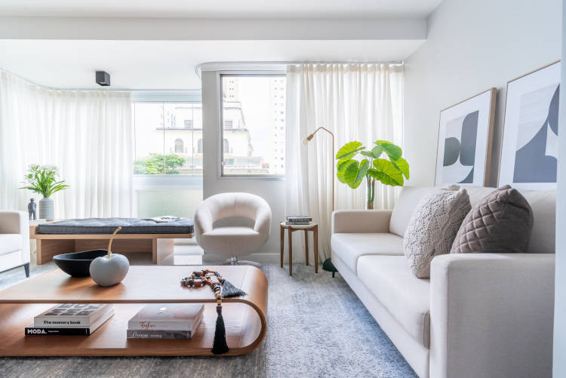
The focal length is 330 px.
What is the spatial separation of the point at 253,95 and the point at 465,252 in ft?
11.2

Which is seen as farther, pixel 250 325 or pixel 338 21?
pixel 338 21

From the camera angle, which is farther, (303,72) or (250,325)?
(303,72)

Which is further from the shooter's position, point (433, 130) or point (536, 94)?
point (433, 130)

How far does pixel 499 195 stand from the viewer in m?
1.37

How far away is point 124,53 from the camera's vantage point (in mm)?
3666

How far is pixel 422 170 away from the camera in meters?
3.44

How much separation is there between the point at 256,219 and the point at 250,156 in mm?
1020

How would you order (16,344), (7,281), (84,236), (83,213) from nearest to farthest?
(16,344)
(7,281)
(84,236)
(83,213)

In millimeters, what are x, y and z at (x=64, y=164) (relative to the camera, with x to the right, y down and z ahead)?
(-3200, -354, 4895)

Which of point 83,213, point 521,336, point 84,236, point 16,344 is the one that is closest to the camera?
point 521,336

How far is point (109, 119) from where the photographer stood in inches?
196

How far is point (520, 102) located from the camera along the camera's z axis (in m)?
2.04

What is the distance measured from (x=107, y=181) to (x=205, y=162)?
6.24 ft

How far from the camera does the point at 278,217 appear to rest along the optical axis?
13.5 ft

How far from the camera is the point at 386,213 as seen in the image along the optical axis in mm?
3186

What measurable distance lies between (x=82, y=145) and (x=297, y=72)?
3.39 meters

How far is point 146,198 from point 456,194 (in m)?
4.68

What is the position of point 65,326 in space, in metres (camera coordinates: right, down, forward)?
(-1.18, 0.74, 1.80)

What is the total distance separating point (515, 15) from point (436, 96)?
1.08 m

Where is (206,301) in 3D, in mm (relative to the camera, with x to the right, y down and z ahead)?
(-361, 530, 1574)

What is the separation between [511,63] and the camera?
215 cm

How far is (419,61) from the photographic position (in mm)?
3545
